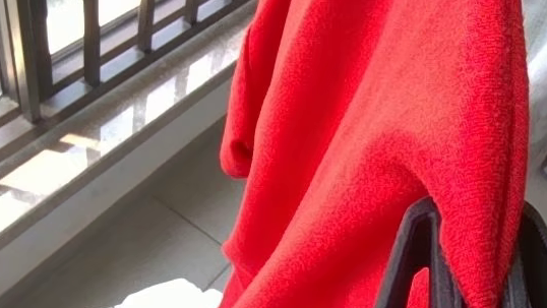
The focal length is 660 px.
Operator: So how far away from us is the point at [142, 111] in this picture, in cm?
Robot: About 137.5 cm
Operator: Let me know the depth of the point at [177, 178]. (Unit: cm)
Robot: About 160.3 cm
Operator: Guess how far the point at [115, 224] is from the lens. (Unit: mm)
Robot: About 1488 mm
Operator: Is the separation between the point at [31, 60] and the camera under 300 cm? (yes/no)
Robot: Yes
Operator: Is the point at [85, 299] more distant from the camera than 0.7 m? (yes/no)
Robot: Yes
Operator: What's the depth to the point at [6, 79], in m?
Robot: About 1.250 m
